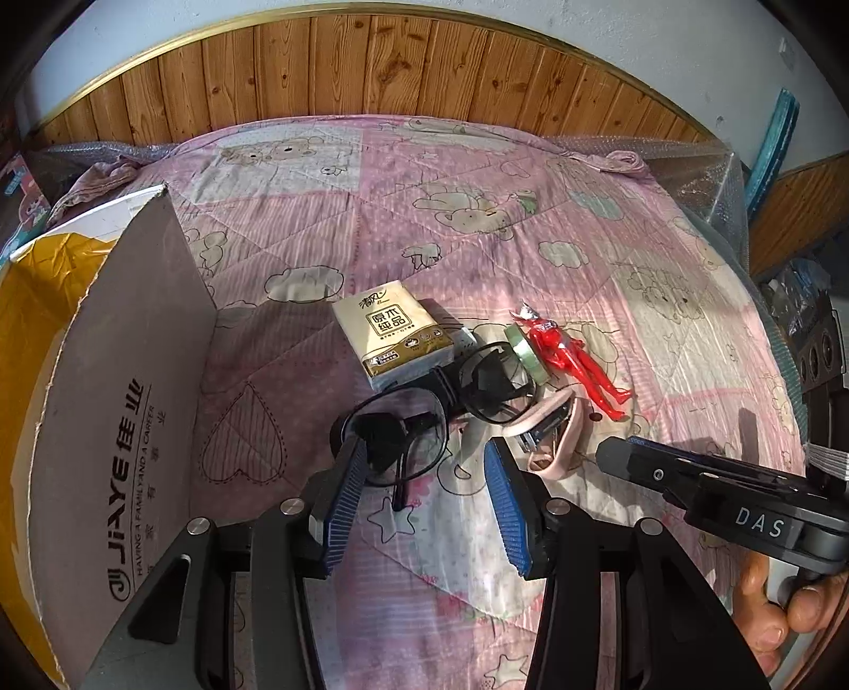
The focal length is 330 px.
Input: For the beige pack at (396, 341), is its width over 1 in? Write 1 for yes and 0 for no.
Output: 1
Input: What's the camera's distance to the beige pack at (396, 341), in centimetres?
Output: 19.0 cm
